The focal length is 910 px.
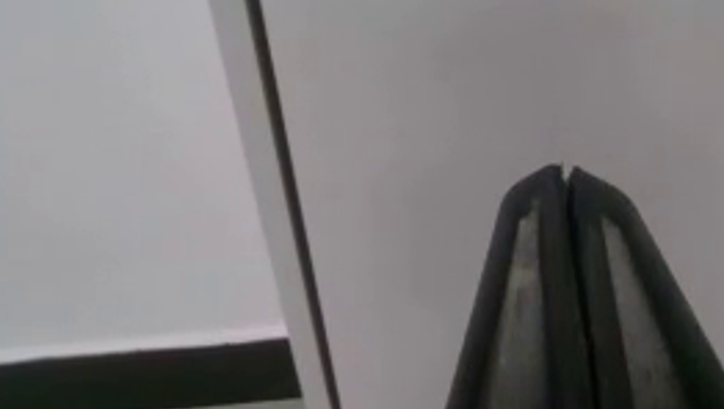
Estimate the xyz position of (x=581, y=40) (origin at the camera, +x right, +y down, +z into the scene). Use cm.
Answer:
(5.4, -4.0, 22.0)

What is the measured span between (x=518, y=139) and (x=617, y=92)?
0.029 meters

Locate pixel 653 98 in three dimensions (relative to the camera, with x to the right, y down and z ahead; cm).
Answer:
(7.6, -2.8, 23.0)

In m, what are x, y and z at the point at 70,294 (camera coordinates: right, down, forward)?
(-0.209, 0.066, 0.696)

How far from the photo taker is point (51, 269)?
26.85 inches

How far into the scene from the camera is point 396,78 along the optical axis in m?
0.233

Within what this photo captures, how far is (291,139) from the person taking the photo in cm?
24.6

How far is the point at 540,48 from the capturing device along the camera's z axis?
0.727 feet

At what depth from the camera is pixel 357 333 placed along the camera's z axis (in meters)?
0.298

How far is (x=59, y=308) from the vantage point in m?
0.707

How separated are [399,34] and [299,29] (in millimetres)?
24

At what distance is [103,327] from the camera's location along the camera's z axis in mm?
719

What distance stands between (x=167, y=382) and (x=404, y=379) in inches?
18.49

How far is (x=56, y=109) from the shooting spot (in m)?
0.594

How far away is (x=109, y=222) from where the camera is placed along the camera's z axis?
65.3 centimetres
